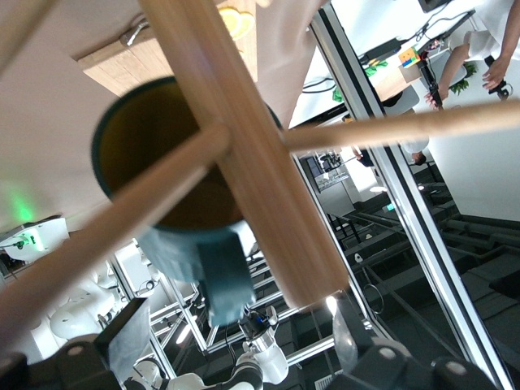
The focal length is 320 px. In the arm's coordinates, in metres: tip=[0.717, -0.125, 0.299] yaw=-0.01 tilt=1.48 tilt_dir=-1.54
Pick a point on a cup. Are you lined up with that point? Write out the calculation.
Cup: at (154, 130)
Where the gripper would land if lowered straight down: (160, 157)
Gap right in the image ≈ 0.005 m
Gap up in the image ≈ 0.008 m
Image right, in the arm's axes = (cos(yaw), sin(yaw)) = (cos(-0.01), sin(-0.01)) = (1.000, -0.010)
Image up, in the arm's axes = (-sin(yaw), cos(yaw)) = (0.010, 1.000)
Move = gap right × image right + gap up × image up = 0.005 × (1.000, -0.010) + 0.008 × (0.010, 1.000) = (0.005, 0.008) m
Goal = tip + move = (0.717, -0.125) + (0.005, 0.008) = (0.722, -0.117) m
Length of the move = √(0.005² + 0.008²) = 0.009 m
Lined up (within 0.02 m)? 0.009 < 0.02, so yes
